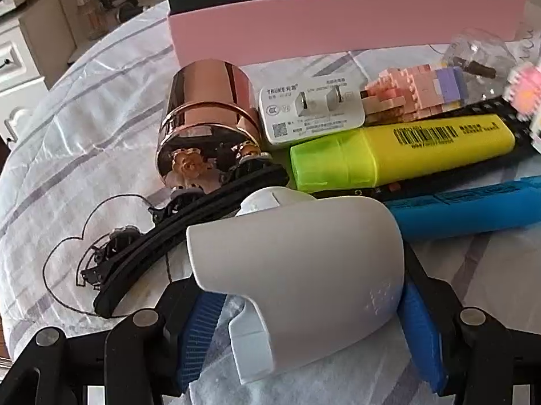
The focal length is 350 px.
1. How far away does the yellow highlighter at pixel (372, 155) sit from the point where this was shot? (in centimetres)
12.9 centimetres.
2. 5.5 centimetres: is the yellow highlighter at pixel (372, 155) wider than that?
No.
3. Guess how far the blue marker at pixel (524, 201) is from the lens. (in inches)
4.6 inches.
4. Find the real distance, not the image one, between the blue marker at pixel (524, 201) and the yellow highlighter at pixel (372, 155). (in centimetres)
6.4 centimetres.
